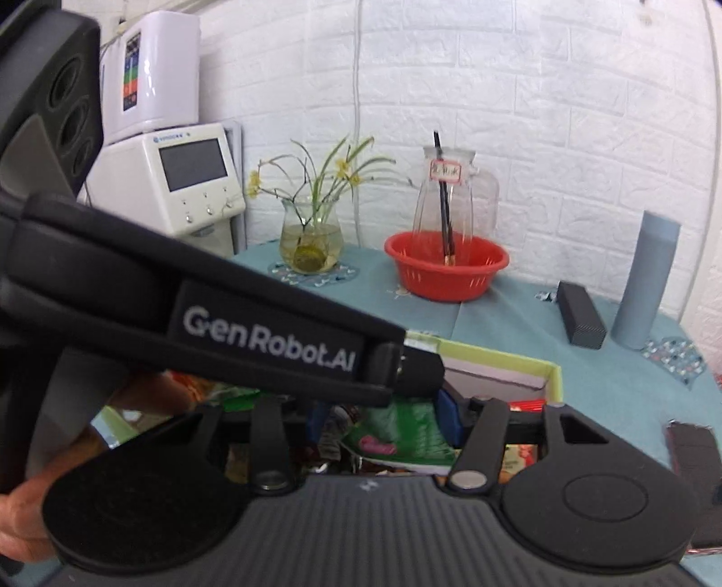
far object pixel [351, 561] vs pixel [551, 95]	Pixel [551, 95]
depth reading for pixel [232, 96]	63.6 cm
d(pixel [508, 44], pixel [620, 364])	50.7 cm
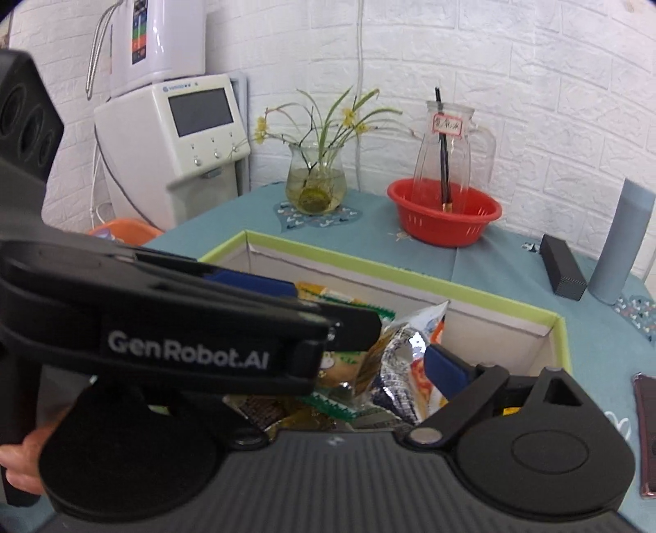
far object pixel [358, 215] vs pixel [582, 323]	Pixel [358, 215]
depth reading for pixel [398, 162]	56.5 cm
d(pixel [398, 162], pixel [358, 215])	14.4 cm
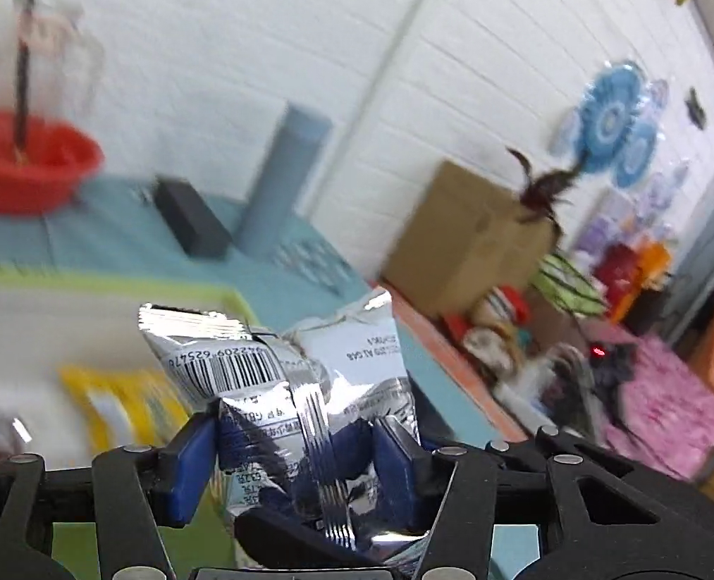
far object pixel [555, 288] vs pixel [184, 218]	Pixel [555, 288]
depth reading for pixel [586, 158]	90.2 cm
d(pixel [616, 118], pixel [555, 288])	50.2 cm
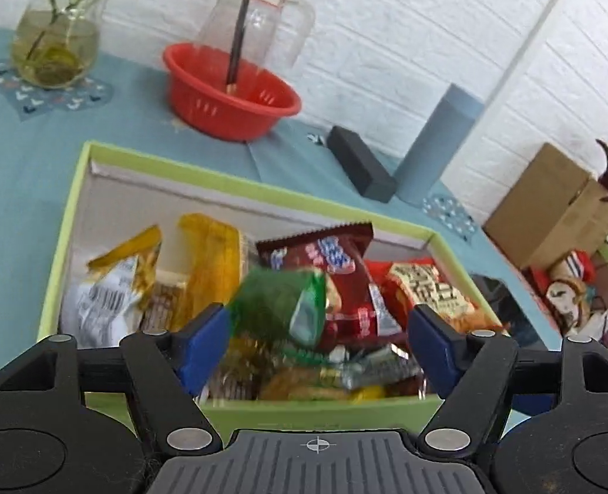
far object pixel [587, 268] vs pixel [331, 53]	Pixel [587, 268]
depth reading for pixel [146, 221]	27.3 cm
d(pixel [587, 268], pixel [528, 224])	19.3 cm
